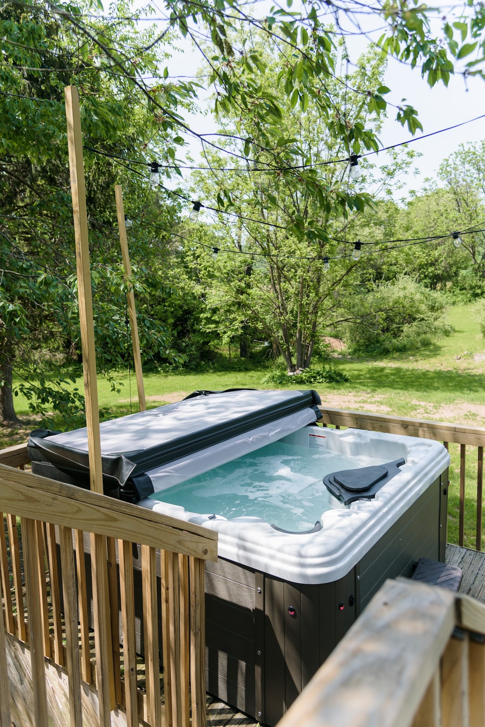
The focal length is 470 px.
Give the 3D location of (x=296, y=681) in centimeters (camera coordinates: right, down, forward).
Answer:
(20, 115, 172)

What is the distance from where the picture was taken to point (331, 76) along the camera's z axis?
1.92 metres

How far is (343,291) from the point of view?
10391 mm

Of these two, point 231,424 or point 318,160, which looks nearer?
point 231,424

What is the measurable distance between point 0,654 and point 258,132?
235 centimetres

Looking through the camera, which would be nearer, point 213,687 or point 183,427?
point 213,687

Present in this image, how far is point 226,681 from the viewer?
6.26 ft

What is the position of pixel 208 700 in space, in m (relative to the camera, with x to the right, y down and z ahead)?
(-0.14, 1.39, 1.95)

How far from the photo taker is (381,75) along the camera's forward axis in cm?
895

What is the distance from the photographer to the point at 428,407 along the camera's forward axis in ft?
25.3

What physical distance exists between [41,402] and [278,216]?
278 inches

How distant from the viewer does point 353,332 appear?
13211 millimetres

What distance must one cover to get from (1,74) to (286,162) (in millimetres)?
2033

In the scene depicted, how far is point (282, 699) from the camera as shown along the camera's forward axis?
175 centimetres

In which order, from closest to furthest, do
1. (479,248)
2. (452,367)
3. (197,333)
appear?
1. (452,367)
2. (197,333)
3. (479,248)

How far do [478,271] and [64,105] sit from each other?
16907 millimetres

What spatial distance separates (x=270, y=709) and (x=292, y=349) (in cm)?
967

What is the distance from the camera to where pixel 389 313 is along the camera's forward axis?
11.0 meters

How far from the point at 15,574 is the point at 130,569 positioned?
1159 millimetres

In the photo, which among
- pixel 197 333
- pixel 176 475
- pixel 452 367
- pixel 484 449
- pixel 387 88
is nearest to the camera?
pixel 387 88

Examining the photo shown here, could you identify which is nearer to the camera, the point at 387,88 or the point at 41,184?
the point at 387,88

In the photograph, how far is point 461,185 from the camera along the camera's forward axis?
19875 mm

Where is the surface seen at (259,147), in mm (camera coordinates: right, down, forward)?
(76, -959, 2105)
